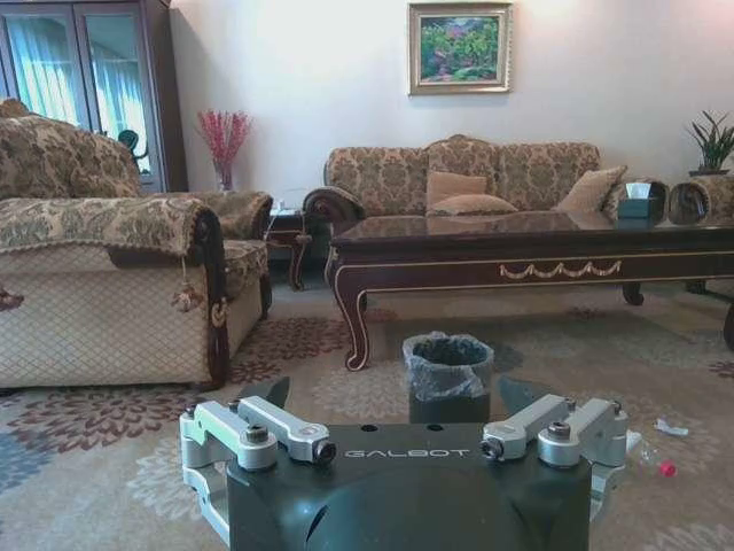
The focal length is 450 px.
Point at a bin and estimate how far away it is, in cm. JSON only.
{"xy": [447, 377], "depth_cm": 110.0}
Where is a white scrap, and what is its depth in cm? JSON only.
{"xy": [666, 428], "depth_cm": 125.1}
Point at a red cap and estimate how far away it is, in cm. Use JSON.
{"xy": [666, 470], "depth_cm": 104.4}
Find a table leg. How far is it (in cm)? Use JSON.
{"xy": [354, 328], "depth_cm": 169.8}
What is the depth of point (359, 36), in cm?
344.5
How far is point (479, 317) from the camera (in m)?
2.352
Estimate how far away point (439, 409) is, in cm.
112.2
